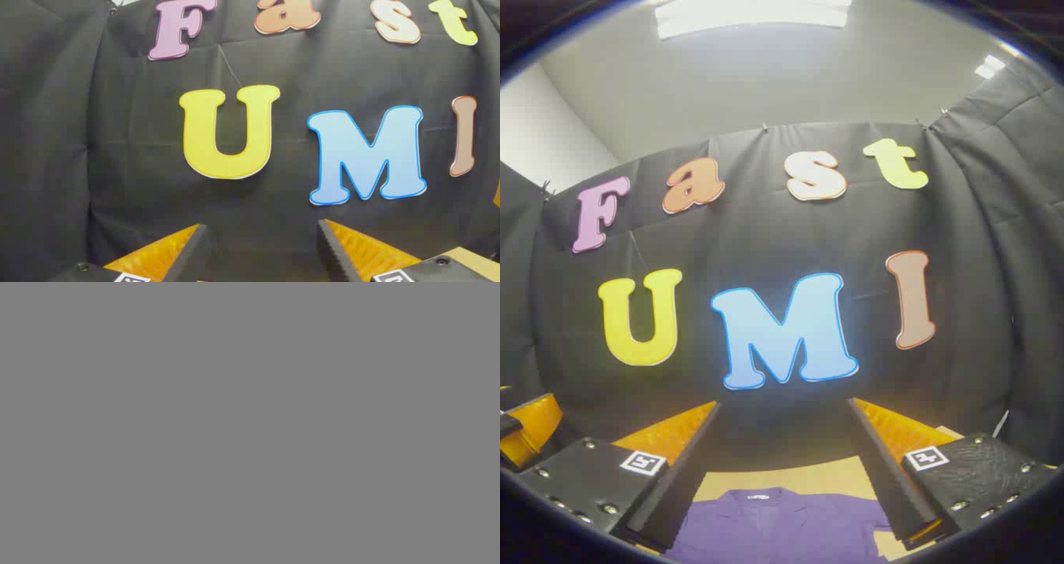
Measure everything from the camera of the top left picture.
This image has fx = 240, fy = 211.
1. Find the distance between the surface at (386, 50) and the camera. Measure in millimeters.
682 mm
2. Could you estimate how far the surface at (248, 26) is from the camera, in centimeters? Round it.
83 cm
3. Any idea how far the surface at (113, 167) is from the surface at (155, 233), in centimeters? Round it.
36 cm
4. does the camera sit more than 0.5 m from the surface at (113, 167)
Yes
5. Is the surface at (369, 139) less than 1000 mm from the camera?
Yes
